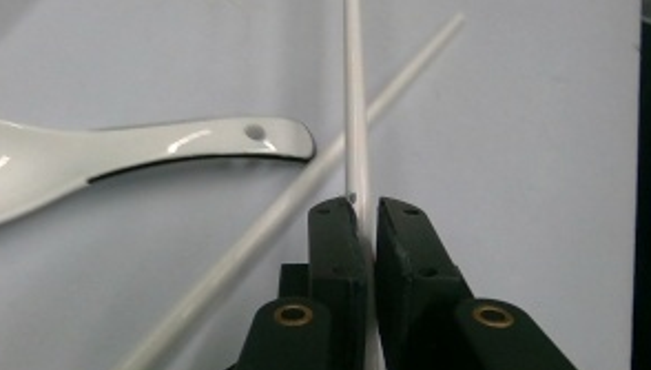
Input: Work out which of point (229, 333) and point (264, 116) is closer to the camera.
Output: point (229, 333)
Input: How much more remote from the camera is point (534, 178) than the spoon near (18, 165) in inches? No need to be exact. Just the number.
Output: 1
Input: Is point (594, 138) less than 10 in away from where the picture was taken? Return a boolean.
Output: true
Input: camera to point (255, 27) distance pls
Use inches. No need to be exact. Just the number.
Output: 8
